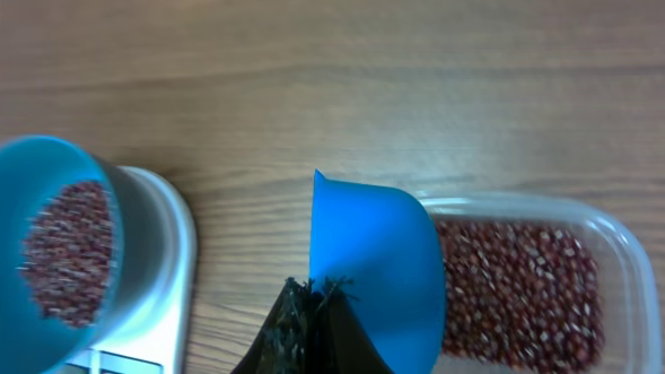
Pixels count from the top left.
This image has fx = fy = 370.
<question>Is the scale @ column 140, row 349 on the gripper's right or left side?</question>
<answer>left</answer>
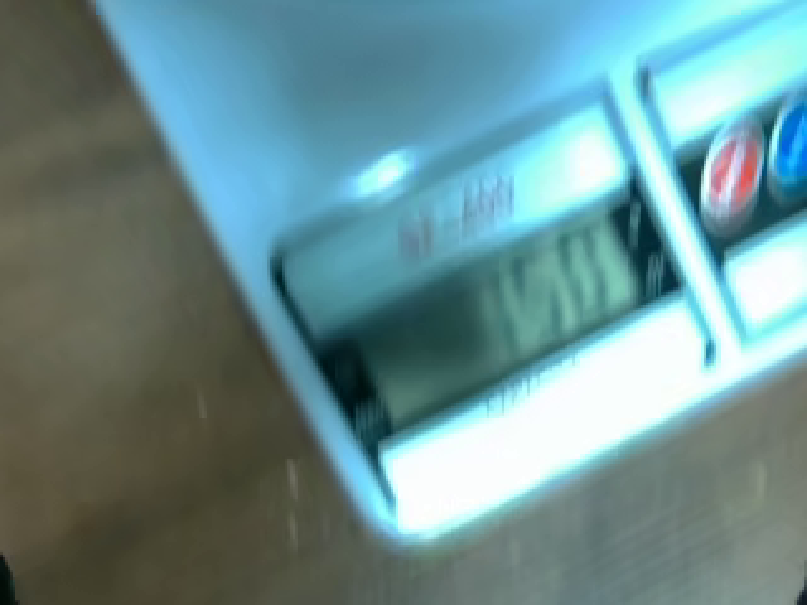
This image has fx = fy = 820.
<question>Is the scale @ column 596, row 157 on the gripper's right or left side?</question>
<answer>right</answer>
